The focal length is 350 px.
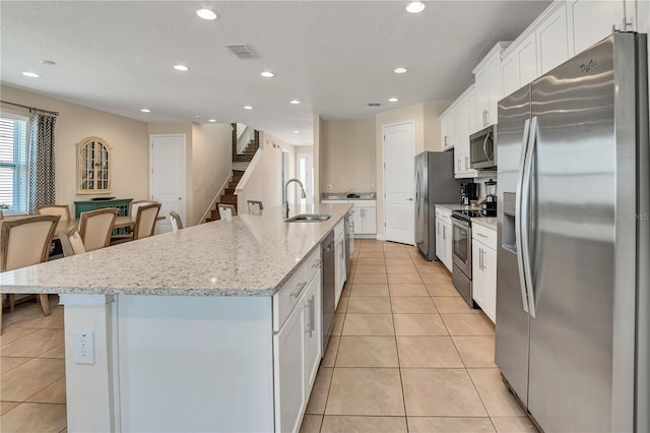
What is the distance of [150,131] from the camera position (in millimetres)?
7914

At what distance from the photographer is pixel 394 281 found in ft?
14.1

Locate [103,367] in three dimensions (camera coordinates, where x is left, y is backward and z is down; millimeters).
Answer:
(753, -1178, 512)

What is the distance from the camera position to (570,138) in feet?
4.26

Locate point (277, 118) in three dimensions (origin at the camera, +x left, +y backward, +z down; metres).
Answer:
(1.04, -7.64, -2.16)

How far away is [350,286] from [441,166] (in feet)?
8.31

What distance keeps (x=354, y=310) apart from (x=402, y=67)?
3.09 m

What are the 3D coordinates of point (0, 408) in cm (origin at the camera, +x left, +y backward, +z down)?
(177, -189, 105)

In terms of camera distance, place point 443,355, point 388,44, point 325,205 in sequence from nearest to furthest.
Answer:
point 443,355 → point 388,44 → point 325,205

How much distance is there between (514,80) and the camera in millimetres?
3000

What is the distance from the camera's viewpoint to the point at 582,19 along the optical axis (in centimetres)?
200

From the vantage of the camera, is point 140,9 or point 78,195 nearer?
point 140,9

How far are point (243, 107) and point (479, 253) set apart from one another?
5102mm

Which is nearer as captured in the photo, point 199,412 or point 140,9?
point 199,412

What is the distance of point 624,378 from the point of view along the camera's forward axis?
1133 millimetres

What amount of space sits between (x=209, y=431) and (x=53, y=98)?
6.55m

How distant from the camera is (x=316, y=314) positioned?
1998mm

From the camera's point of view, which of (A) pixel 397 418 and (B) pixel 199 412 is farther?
(A) pixel 397 418

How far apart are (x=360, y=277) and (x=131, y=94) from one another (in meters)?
4.57

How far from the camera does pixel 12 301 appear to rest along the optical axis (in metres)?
3.40

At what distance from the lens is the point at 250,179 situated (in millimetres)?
8508

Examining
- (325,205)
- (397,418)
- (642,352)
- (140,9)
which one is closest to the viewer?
(642,352)

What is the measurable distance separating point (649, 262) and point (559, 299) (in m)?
0.33
